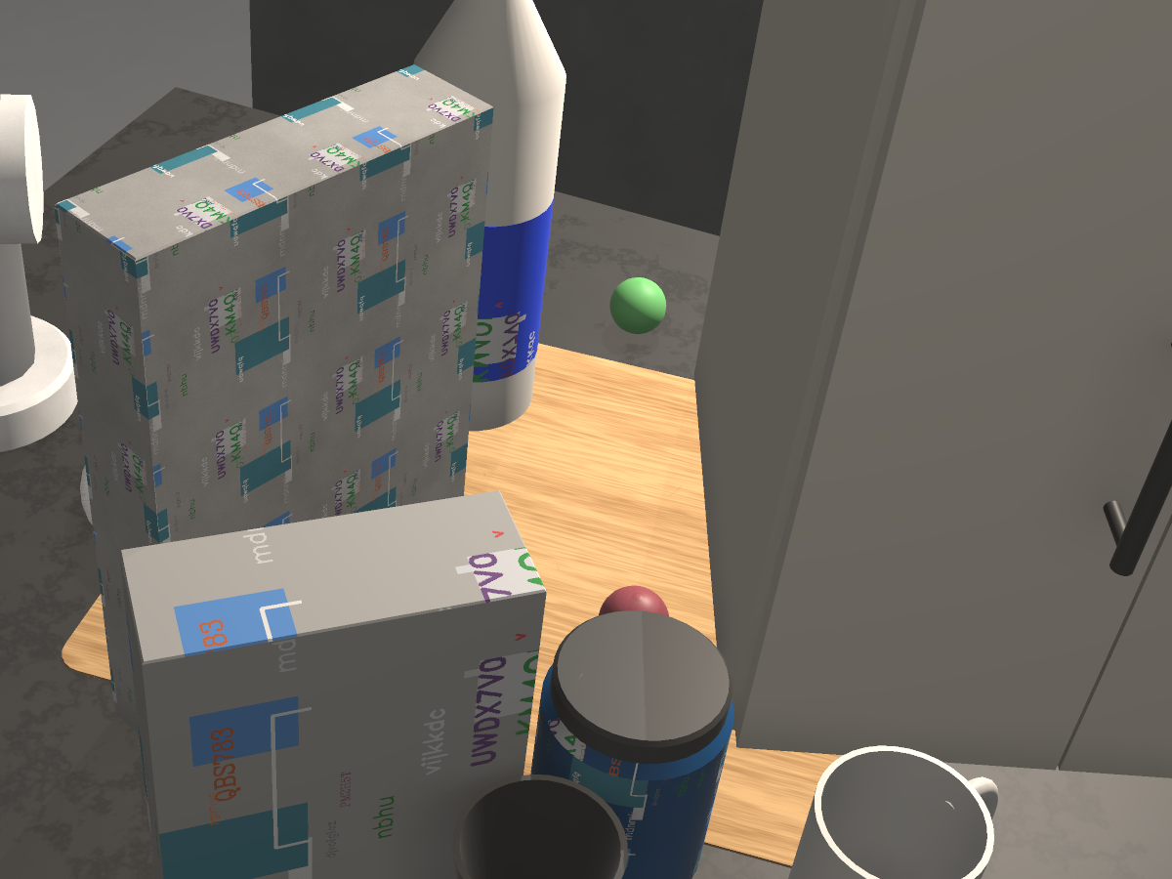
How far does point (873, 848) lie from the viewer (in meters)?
0.78

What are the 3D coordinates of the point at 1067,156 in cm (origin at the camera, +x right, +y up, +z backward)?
(18.8, 11.1, -63.1)

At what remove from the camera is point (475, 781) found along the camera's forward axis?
71.1cm

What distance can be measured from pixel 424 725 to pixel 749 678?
0.731ft

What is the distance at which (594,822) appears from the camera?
71.4 centimetres

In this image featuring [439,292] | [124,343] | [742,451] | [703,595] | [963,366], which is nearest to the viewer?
[124,343]

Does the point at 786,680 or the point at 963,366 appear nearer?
the point at 963,366

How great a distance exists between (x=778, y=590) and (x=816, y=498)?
0.06 m

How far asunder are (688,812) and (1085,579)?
22.5 cm

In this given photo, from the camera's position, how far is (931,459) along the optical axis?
0.73m

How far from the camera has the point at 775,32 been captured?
34.92 inches

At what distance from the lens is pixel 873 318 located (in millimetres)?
681

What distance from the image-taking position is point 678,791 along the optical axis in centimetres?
71.3

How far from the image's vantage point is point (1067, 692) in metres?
0.83

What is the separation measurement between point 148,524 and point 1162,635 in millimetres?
491

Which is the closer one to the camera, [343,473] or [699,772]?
[699,772]

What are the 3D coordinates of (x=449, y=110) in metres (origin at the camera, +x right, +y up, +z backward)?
(-0.062, 0.149, -0.732)
